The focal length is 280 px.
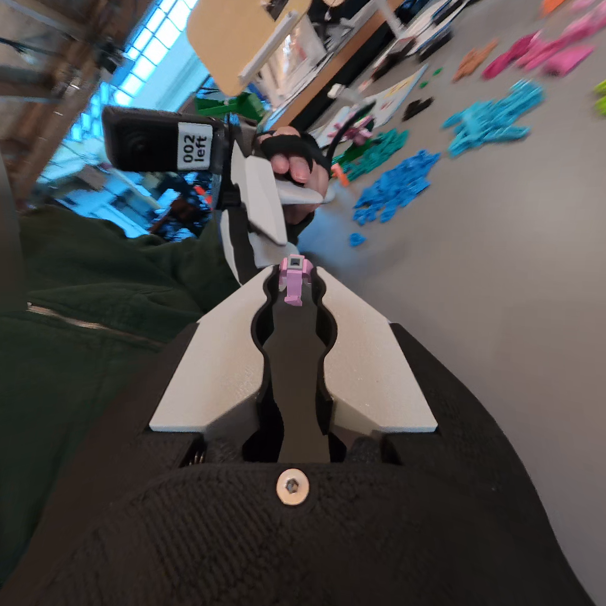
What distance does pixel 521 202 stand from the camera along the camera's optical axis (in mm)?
189

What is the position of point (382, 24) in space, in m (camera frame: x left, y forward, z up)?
(-0.209, 0.722, 0.748)

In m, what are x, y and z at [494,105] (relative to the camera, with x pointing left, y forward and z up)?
(-0.180, 0.261, 0.188)

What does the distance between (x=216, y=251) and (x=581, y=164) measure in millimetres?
358

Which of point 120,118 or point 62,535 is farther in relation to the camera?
point 120,118

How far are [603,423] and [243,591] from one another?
0.142 m

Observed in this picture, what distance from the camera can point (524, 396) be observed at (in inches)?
5.21

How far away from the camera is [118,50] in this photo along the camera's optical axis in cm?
431.8

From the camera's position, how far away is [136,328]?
0.285m

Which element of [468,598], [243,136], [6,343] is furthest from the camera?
[6,343]

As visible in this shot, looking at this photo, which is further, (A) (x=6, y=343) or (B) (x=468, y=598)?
(A) (x=6, y=343)

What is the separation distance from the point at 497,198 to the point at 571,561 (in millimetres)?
201

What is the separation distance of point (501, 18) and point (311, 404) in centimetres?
54.2

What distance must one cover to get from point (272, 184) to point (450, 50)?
1.559 ft

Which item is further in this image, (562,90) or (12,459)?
(562,90)

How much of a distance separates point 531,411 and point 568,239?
9.9cm

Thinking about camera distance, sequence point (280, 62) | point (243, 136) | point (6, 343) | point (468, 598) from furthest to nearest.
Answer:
point (280, 62) → point (6, 343) → point (243, 136) → point (468, 598)

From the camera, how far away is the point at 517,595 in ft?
0.135

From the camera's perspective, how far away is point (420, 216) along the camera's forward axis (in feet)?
0.821

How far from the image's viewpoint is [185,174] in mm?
4457

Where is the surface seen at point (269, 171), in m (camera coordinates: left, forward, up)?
(0.021, 0.165, 0.081)

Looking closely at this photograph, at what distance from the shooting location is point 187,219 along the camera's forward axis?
4635 mm

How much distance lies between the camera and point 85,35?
13.592 feet
